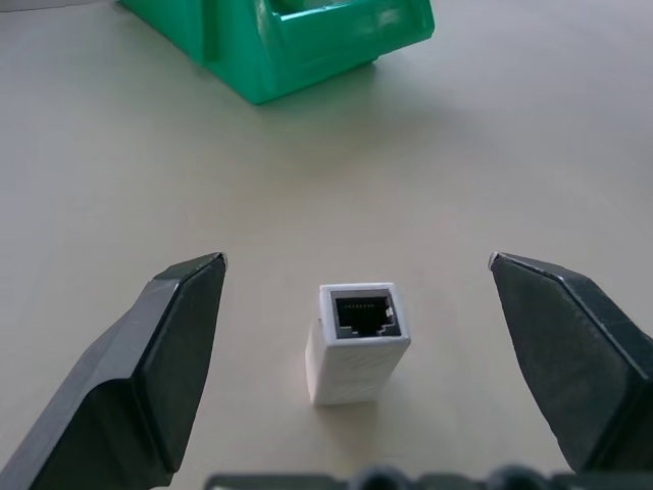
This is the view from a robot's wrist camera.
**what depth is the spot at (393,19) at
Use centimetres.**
Its depth is about 21.2 centimetres.

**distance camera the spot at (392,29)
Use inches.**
The depth is 8.4 inches.

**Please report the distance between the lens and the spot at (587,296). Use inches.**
2.9 inches or so.

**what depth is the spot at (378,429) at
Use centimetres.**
11.7 centimetres or so.

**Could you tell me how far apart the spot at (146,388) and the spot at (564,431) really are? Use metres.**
approx 0.075 metres

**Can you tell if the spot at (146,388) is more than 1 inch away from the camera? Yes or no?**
yes

